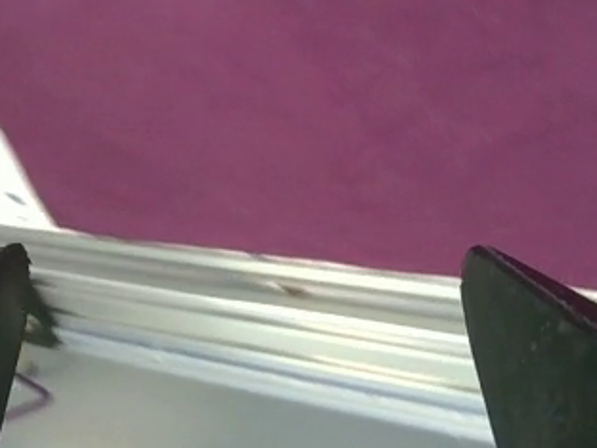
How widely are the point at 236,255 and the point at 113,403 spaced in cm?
26.0

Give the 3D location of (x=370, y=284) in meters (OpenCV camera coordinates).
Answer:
(0.036, 0.030, 0.389)

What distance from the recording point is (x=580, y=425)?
0.101 meters

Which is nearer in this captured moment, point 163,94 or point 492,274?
point 492,274

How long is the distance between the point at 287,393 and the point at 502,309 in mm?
379

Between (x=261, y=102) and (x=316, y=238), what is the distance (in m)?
0.083

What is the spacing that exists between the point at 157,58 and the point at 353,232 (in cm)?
12.3

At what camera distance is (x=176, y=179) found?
1.257 feet

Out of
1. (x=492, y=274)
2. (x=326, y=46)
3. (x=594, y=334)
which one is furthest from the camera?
(x=326, y=46)

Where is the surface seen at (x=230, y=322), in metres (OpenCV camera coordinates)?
(-0.042, 0.059, 0.463)

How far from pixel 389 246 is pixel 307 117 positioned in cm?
7.8

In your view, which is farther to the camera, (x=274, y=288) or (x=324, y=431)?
(x=324, y=431)

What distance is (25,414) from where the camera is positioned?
0.705 meters

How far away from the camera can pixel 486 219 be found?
0.327 m

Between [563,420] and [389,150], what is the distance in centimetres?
21.9

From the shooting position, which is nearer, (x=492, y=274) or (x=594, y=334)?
(x=594, y=334)

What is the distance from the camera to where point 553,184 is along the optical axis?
0.988ft

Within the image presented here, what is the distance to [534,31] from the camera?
258 millimetres

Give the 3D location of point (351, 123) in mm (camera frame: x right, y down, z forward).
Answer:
(22, -42, 316)

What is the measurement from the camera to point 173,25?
31.2cm

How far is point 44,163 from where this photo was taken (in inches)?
16.37

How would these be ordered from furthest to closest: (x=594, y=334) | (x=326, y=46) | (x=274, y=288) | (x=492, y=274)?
1. (x=274, y=288)
2. (x=326, y=46)
3. (x=492, y=274)
4. (x=594, y=334)

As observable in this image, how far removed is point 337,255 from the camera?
380 mm
